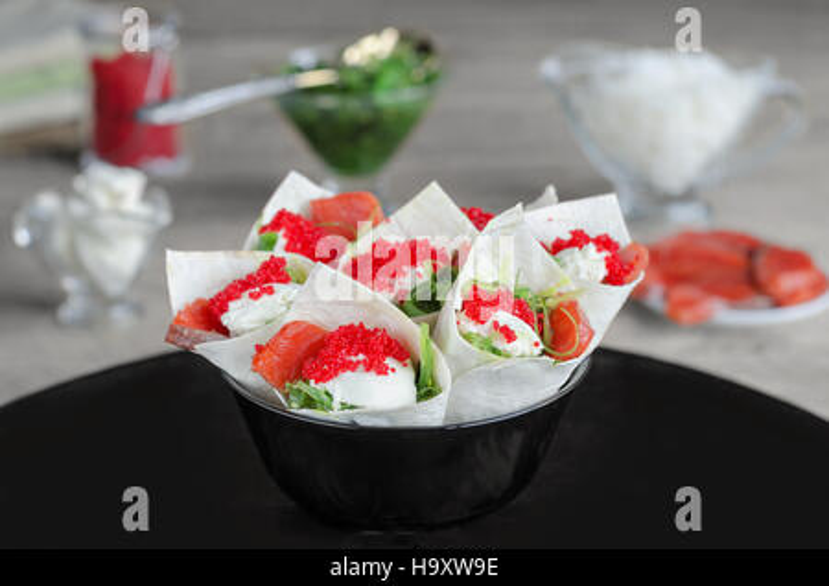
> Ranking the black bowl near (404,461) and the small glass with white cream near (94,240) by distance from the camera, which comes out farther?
It would be the small glass with white cream.
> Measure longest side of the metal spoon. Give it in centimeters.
I make the metal spoon about 17.9 cm.
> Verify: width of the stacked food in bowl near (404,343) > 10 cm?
Yes
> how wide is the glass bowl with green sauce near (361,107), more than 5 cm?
Yes
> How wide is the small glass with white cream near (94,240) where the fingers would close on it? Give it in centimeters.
Best guess: 8.8 cm.
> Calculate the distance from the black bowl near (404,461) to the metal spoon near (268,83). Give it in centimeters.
49.4 cm
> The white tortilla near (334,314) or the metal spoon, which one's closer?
The closer one is the white tortilla.
